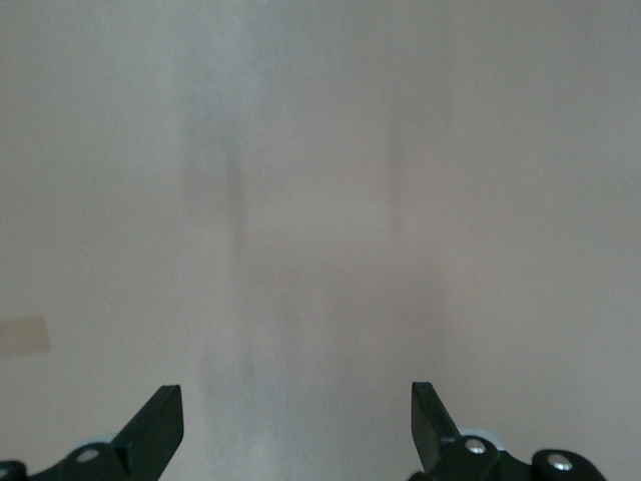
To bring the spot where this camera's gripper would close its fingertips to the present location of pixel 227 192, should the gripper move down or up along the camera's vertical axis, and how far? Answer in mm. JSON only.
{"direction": "up", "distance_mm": 93}

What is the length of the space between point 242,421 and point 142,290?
0.11 meters

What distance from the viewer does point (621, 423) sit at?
285mm

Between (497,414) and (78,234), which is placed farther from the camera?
(497,414)

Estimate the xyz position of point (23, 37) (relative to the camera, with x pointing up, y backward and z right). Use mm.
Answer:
(113, -211, -164)

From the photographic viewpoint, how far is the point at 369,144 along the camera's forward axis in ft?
0.78

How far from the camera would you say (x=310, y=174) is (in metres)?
0.24

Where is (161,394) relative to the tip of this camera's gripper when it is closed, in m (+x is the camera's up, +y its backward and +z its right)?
(0.008, 0.024, -0.048)

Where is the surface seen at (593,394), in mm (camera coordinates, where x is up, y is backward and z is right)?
(-109, -280, 196)

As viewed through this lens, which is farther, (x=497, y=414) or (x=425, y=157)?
(x=497, y=414)

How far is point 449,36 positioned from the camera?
0.23 meters

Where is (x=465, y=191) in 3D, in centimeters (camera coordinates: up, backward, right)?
(3.4, -24.9, 9.1)

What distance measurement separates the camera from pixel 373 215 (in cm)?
24.5

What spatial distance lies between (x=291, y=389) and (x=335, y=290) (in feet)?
0.23

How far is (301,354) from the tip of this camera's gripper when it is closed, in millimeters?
88

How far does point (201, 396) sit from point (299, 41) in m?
0.23

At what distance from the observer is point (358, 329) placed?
0.25 meters

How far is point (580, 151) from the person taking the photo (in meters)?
0.25

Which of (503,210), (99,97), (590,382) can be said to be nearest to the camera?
(99,97)

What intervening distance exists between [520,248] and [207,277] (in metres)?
0.20

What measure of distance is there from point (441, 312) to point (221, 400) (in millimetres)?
155

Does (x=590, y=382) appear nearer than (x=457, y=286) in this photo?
No

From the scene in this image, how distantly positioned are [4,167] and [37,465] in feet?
0.60

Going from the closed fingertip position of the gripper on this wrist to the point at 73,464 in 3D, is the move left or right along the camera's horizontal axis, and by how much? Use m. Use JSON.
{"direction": "left", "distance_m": 0.055}

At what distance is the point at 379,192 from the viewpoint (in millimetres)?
243

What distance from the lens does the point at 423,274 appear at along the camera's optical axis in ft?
0.83

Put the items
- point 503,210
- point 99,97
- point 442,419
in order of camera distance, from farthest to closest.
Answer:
1. point 503,210
2. point 99,97
3. point 442,419
